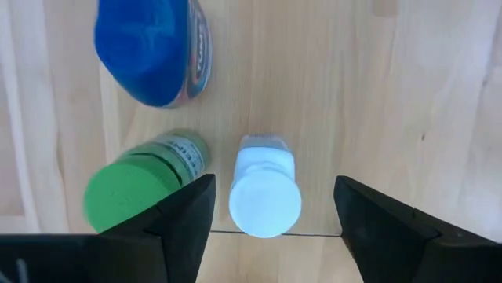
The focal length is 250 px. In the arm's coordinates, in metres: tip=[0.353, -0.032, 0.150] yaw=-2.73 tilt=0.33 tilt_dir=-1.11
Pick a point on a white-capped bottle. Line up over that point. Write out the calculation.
White-capped bottle: pixel (265, 196)
Spot straight below the gripper: (273, 179)
Offset right in the picture ≈ -0.004 m
Offset up in the picture ≈ -0.010 m
Picture right, in the arm's axes = (cos(yaw), sin(yaw)) = (cos(-2.73), sin(-2.73)) = (-0.916, -0.400)
Picture up, in the arm's axes = (-sin(yaw), cos(yaw)) = (0.400, -0.916)
Move = offset right × picture right + offset up × picture up = -0.004 × (-0.916, -0.400) + (-0.010) × (0.400, -0.916) = (0.000, 0.011) m
Goal = tip + move = (0.353, -0.032) + (0.000, 0.011) = (0.353, -0.021) m
Distance to move = √(0.000² + 0.011²) = 0.011 m
Lined up before the move (within 0.02 m)? 0.011 < 0.02, so yes
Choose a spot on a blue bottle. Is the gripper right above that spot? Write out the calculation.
Blue bottle: pixel (152, 38)
Spot straight below the gripper: (273, 179)
Offset right in the picture ≈ -0.055 m
Offset up in the picture ≈ 0.066 m
Picture right, in the arm's axes = (cos(yaw), sin(yaw)) = (cos(-2.73), sin(-2.73)) = (-0.916, -0.400)
Picture up, in the arm's axes = (-sin(yaw), cos(yaw)) = (0.400, -0.916)
Move = offset right × picture right + offset up × picture up = -0.055 × (-0.916, -0.400) + 0.066 × (0.400, -0.916) = (0.077, -0.038) m
Goal = tip + move = (0.353, -0.032) + (0.077, -0.038) = (0.430, -0.070) m
Distance to move = √(0.077² + (-0.038)²) = 0.086 m
Lined up (within 0.02 m)? 0.086 ≥ 0.02, so no
